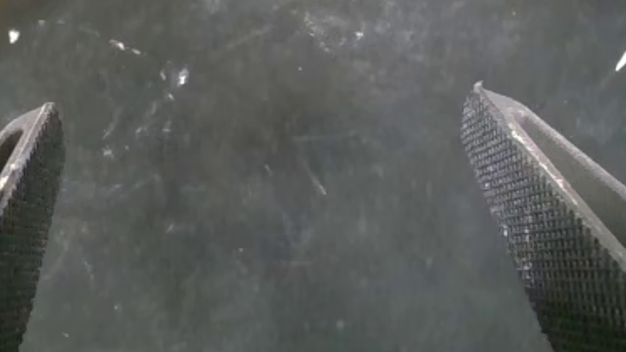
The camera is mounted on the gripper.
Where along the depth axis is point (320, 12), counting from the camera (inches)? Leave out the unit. 11.2
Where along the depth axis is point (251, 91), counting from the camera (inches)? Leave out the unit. 10.5
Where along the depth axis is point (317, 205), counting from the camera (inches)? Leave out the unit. 10.2
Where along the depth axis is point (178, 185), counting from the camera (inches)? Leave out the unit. 9.8
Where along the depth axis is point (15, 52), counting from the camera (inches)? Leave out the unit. 9.8
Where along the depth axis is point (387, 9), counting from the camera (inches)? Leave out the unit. 11.5
